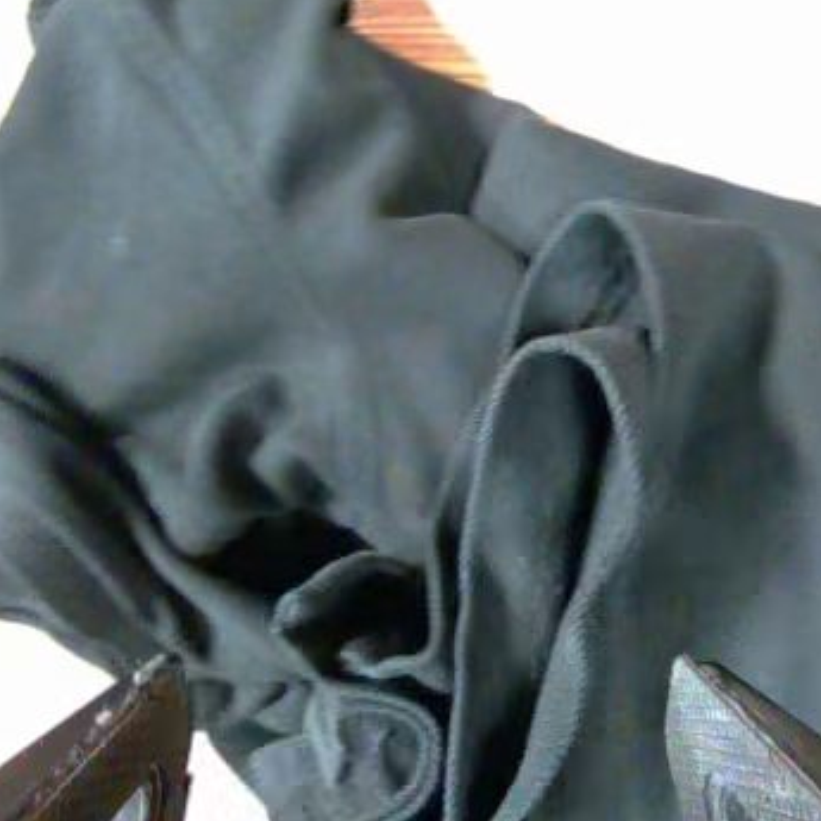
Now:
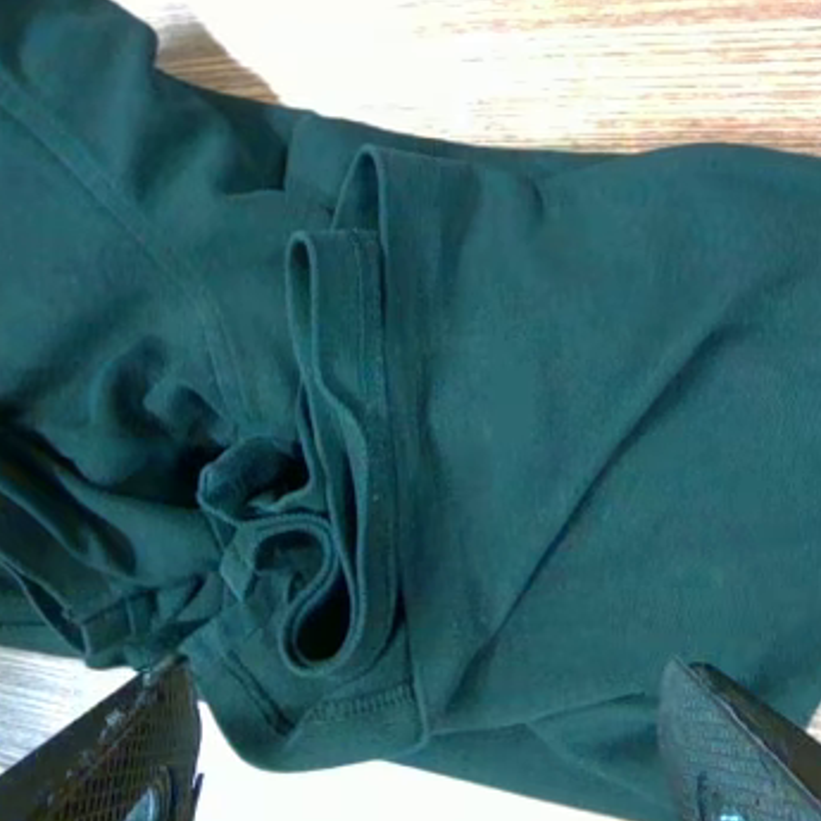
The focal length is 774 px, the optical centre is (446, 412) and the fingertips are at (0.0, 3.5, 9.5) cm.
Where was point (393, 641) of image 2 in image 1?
out of view
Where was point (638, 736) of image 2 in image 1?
out of view
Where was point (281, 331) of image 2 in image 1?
[431, 410]
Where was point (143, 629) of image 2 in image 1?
[212, 717]
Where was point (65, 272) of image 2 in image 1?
[190, 279]
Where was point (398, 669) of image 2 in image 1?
out of view
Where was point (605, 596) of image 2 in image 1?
out of view
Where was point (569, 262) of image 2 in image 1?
out of view
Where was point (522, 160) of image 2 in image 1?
out of view
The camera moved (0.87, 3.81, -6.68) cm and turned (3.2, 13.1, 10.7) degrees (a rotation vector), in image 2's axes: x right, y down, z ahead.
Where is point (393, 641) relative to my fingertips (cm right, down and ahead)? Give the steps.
Match in image 1: out of view, so can't triangulate
Estimated depth ≈ 21.1 cm
Right of the camera = (x - centre x) × depth / focal length = (393 - 446) × 21.1 / 774 = -1.4 cm
Down from the camera = (y - centre y) × depth / focal length = (641 - 412) × 21.1 / 774 = 6.2 cm
From the fingertips = (right, down, depth) - fingertips = (-1.4, 6.2, 21.1) - (0.0, 3.5, 9.5) = (-1.4, 2.7, 11.6) cm
Is that point where the fingertips would close? no
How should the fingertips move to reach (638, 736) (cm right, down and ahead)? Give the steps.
Match in image 1: out of view, so can't triangulate
Estimated depth ≈ 21.0 cm
Right of the camera = (x - centre x) × depth / focal length = (638 - 446) × 21.0 / 774 = 5.2 cm
Down from the camera = (y - centre y) × depth / focal length = (736 - 412) × 21.0 / 774 = 8.8 cm
From the fingertips = (right, down, depth) - fingertips = (5.2, 8.8, 21.0) - (0.0, 3.5, 9.5) = (5.2, 5.3, 11.5) cm
Is that point where the fingertips would close? no
